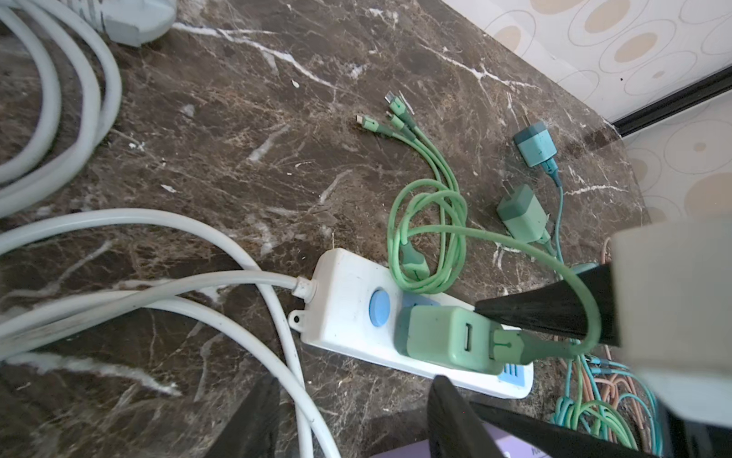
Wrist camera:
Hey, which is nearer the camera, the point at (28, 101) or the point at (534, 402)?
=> The point at (28, 101).
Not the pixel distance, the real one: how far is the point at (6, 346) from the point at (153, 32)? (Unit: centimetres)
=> 15.8 centimetres.
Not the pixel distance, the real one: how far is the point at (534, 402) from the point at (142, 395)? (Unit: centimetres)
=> 30.4 centimetres.
